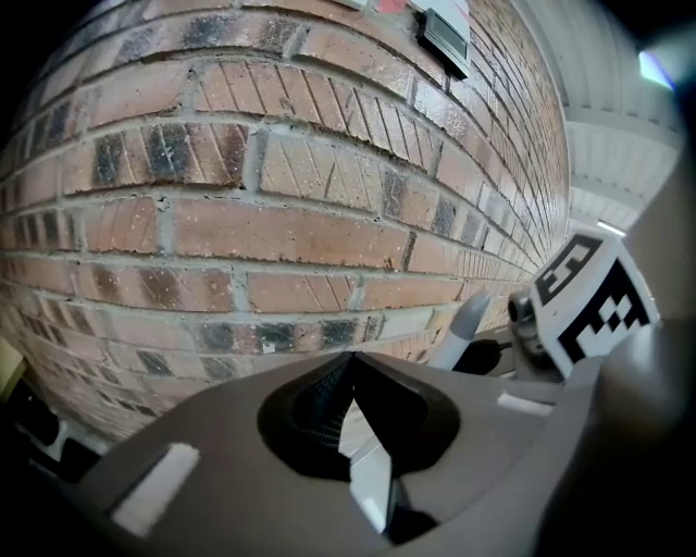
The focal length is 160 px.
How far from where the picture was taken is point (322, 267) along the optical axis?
16.3cm

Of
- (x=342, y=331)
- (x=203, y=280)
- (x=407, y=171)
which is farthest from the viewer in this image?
(x=342, y=331)

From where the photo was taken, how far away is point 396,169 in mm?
145

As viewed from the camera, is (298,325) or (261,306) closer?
(261,306)

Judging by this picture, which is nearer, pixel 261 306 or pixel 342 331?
pixel 261 306

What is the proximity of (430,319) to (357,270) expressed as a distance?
208 mm

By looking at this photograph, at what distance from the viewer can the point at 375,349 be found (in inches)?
10.38

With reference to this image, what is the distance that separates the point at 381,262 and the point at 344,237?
5.6 centimetres

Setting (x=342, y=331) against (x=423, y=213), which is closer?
(x=423, y=213)

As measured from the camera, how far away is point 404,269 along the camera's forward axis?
0.208 metres

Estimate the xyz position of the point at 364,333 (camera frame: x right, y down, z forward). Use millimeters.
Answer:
(23, 84, 233)

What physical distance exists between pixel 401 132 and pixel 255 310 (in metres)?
0.235

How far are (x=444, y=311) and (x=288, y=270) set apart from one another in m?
0.309

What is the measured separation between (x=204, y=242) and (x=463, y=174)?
0.310 meters

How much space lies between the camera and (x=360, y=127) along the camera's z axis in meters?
0.115

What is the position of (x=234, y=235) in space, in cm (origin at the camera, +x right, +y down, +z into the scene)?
(-9.5, -3.4, 11.8)

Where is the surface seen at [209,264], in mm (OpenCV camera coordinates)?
(-122, -10, 118)

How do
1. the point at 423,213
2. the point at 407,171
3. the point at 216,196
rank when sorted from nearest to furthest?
the point at 216,196, the point at 407,171, the point at 423,213

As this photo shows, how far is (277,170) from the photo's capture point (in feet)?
0.362

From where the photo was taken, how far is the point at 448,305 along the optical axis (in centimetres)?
30.3

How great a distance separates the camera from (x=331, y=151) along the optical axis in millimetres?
118

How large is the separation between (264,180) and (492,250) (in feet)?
1.414

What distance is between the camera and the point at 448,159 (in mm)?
160
